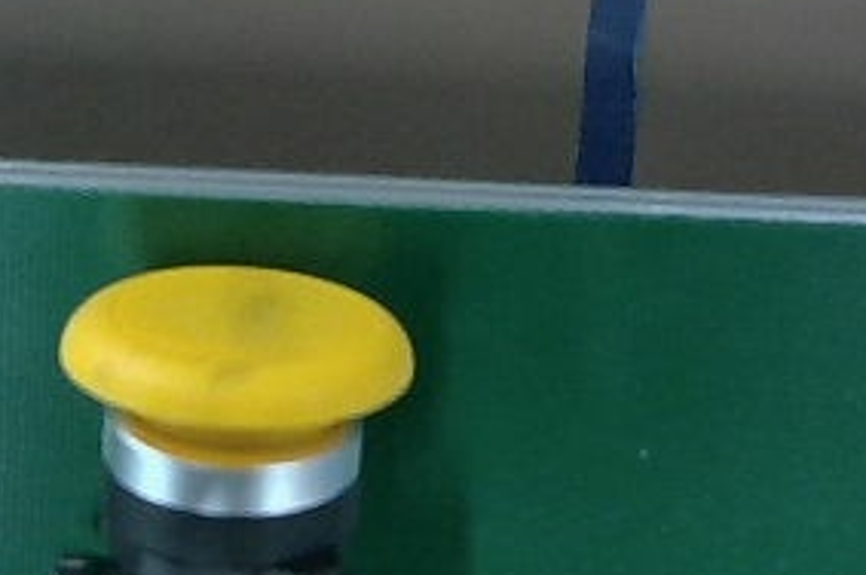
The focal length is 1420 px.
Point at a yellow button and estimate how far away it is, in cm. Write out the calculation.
Position in the image: (237, 365)
Edge pixels: (62, 363), (411, 363)
Apparent size = 411 - 62 = 349 px
Actual size ~ 4.2 cm
Depth = focal length * actual size / apparent size = 1420 * 4.2 / 349 = 17.1 cm
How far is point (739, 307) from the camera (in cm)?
18.5
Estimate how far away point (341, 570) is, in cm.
17.2
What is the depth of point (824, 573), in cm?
18.8
